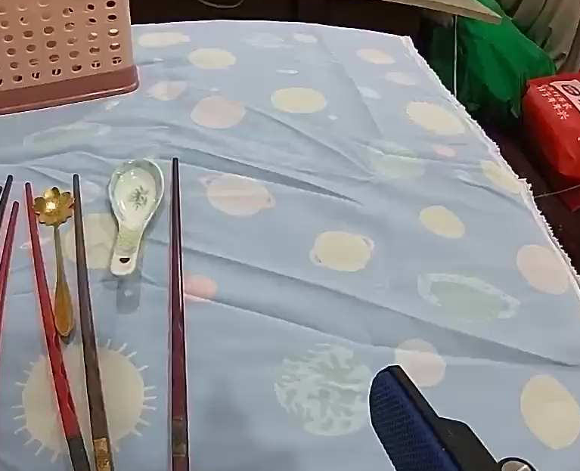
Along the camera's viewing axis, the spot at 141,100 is 400 millimeters out.
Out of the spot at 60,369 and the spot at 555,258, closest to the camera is the spot at 60,369.
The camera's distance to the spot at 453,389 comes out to 232 millimeters.
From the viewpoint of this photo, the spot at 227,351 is 231 millimeters away.
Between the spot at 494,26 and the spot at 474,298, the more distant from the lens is the spot at 494,26.
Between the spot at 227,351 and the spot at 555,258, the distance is 257 millimeters.
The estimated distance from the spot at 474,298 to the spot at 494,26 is 904 millimeters.
